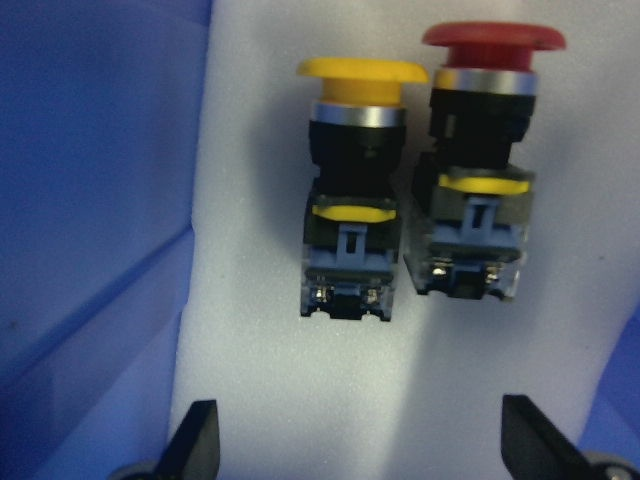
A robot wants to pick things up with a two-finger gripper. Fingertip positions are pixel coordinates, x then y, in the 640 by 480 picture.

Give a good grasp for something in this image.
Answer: [[285, 173], [535, 176]]

